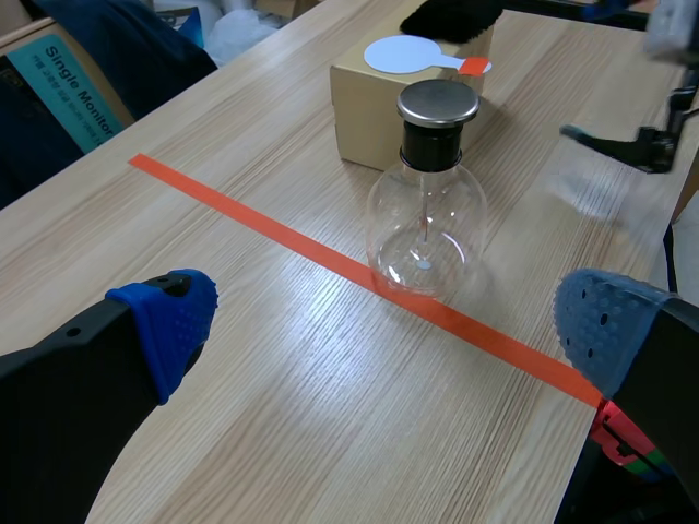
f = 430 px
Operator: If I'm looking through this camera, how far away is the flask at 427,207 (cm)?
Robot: Roughly 29.9 cm.
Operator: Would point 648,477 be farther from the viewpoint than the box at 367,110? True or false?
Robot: False.
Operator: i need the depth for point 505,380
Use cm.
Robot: It's roughly 30.3 cm from the lens.
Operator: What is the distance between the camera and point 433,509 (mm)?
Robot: 259 mm, roughly.
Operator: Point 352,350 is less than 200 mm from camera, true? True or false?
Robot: False.
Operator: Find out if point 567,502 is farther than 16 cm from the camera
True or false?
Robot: True.
